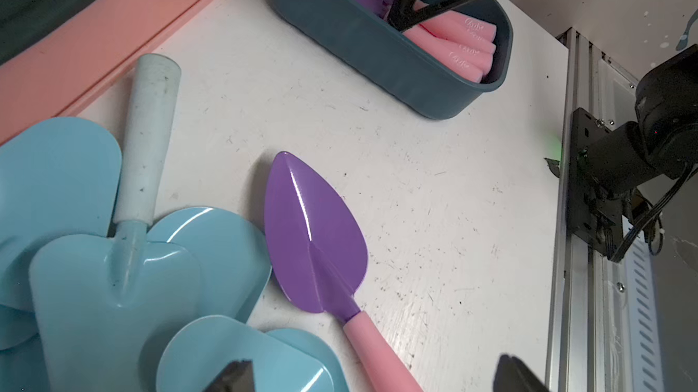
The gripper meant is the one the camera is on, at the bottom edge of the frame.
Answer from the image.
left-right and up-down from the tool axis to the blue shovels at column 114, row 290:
left 12.4 cm, down 3.4 cm
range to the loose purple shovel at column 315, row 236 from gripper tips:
13.9 cm
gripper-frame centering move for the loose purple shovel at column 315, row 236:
left 3.9 cm, down 4.9 cm
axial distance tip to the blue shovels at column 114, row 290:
6.3 cm
